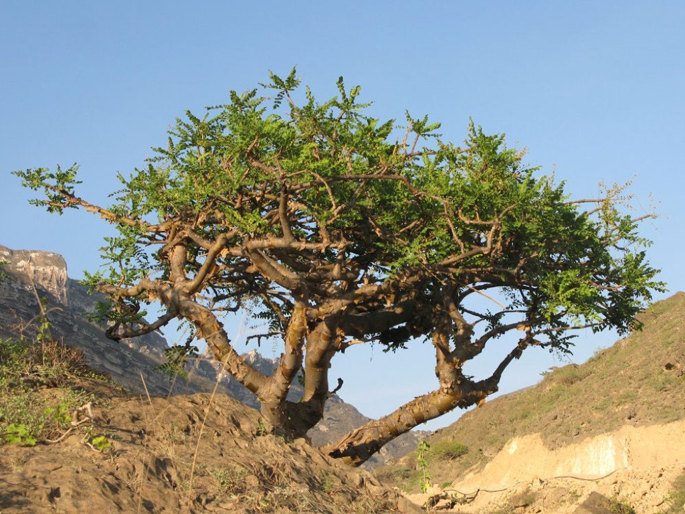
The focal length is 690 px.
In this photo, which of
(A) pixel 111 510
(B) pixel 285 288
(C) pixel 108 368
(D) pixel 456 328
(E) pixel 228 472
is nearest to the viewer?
(A) pixel 111 510

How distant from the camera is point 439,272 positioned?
1449cm

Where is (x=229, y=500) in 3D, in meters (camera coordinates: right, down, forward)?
(-1.45, 3.13, 8.87)

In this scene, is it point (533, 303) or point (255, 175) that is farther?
point (533, 303)

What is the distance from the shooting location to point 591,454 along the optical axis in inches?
1288

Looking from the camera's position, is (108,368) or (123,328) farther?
(108,368)

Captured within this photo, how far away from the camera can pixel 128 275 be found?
1614 centimetres

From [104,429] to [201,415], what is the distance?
2251 mm

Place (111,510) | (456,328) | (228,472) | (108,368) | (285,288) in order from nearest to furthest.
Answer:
(111,510) → (228,472) → (285,288) → (456,328) → (108,368)

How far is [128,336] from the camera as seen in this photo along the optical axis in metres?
15.1

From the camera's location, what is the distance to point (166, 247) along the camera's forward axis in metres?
15.5

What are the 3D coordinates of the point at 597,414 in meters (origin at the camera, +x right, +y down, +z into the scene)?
(13.65, 8.45, 37.00)

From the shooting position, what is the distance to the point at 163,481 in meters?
8.64

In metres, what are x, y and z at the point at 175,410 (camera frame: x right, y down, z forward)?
(-2.74, 2.52, 11.33)

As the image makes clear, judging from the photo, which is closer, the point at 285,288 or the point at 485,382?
the point at 285,288

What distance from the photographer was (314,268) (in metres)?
14.6

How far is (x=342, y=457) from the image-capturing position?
15742mm

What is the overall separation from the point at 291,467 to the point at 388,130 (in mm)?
7097

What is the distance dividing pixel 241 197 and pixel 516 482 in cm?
2667

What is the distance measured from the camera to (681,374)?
118 feet

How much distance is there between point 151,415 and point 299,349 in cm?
345

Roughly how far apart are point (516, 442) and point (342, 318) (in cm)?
2834

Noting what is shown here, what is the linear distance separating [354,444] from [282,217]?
638 cm
